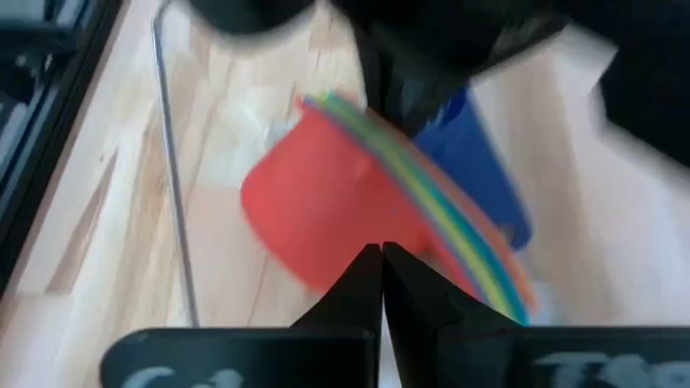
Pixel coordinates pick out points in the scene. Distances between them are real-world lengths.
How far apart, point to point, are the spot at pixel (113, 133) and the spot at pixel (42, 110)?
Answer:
5.4 centimetres.
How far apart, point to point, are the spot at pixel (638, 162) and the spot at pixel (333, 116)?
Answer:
18.4 centimetres.
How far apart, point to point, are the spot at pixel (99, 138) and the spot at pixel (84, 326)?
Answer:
13.5 centimetres.
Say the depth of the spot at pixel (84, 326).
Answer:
20.7 centimetres.
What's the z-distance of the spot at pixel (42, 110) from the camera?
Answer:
25.6 centimetres.
